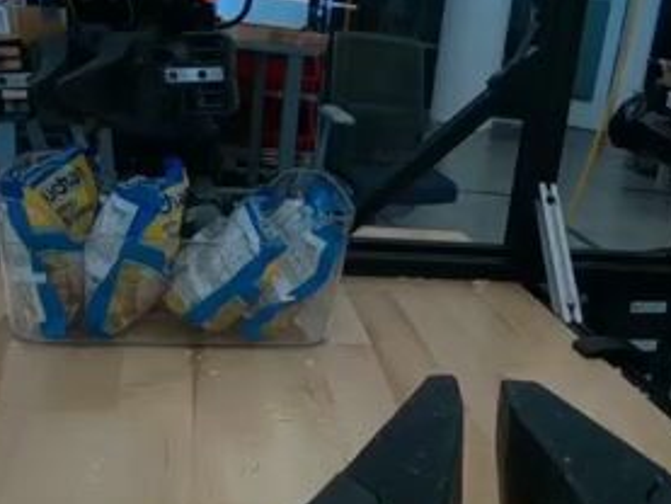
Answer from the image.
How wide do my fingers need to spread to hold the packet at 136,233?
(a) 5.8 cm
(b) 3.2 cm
a
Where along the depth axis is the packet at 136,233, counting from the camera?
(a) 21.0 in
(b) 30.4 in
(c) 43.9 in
a
